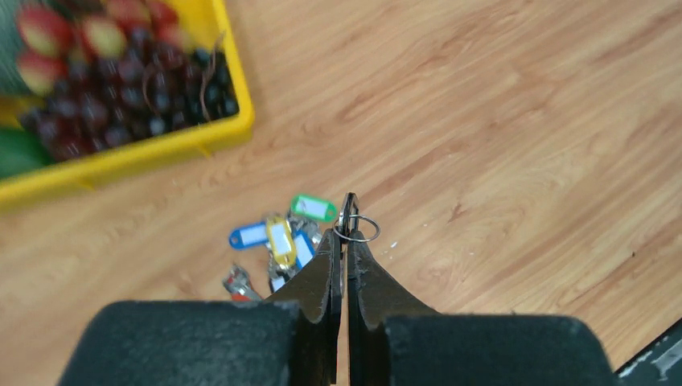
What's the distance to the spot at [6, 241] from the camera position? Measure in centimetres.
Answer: 35.4 cm.
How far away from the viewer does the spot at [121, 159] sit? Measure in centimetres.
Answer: 31.0 cm.
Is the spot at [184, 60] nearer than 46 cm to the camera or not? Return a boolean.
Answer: True
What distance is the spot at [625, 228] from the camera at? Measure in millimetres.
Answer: 355 mm.
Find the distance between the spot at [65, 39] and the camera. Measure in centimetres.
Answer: 30.2 cm.
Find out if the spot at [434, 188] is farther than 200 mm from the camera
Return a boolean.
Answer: True
